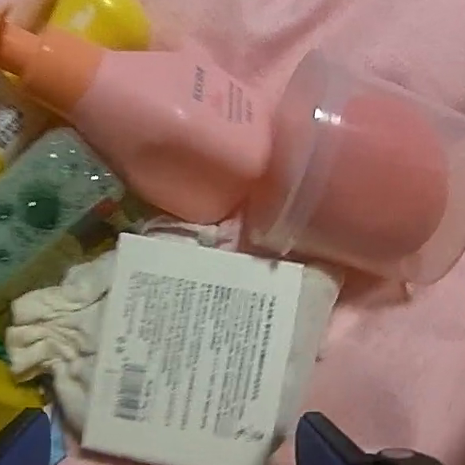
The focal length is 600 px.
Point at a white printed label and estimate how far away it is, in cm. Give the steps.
Position in the image: (200, 324)
Edges: (100, 343), (284, 374)
Apparent size = √((284 - 100)² + (374 - 343)²) = 187 px
True size ≈ 5.6 cm
Distance from the camera = focal length · true size / apparent size = 600 · 5.6 / 187 = 18.0 cm
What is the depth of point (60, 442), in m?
0.193
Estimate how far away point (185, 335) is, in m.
0.178
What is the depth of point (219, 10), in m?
0.213
